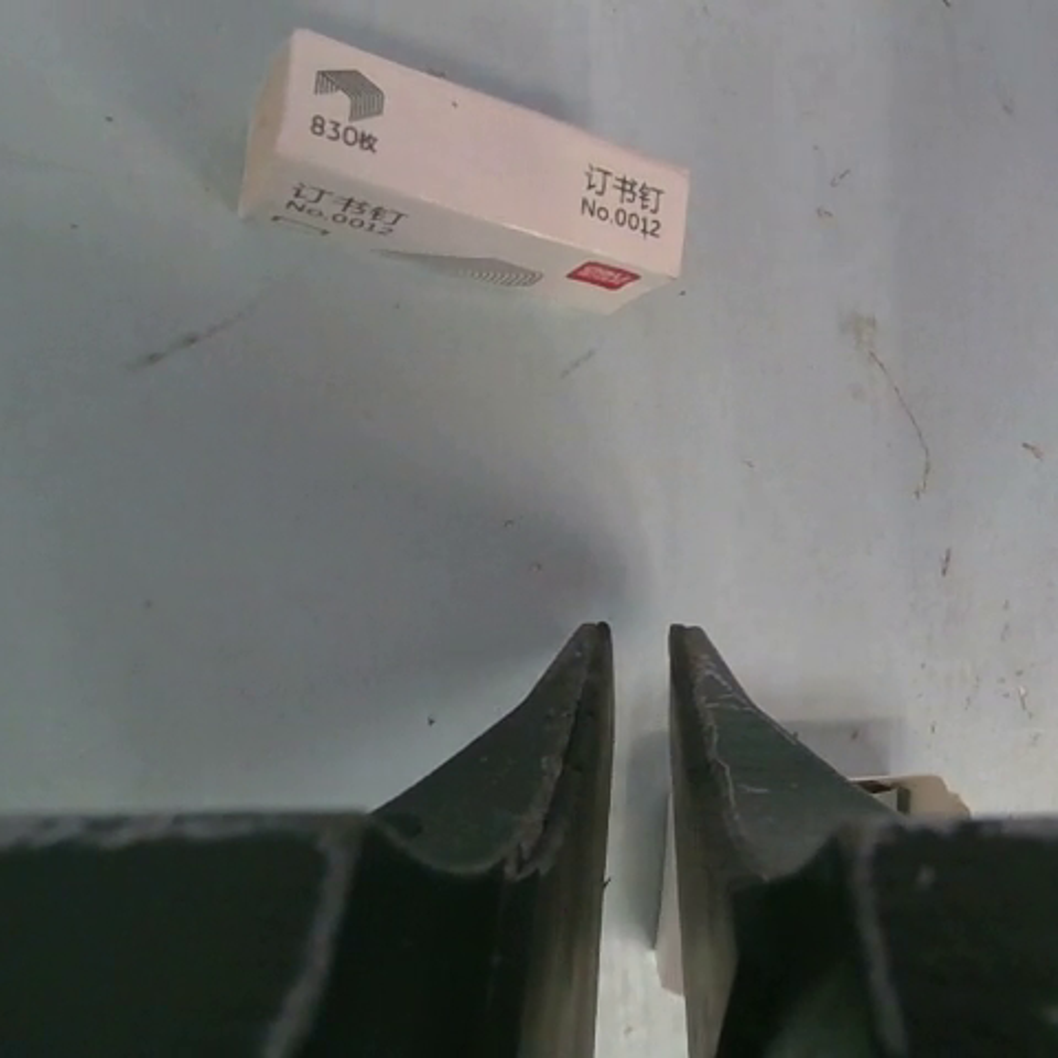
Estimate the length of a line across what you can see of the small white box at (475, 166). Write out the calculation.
Physical size ≈ 2.4 cm
Endpoints: (442, 269), (497, 102)
Size in pixels = √((497 − 442)² + (269 − 102)²) = 176 px
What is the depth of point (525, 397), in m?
0.151
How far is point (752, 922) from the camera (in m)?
0.048
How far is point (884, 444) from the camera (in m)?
0.191
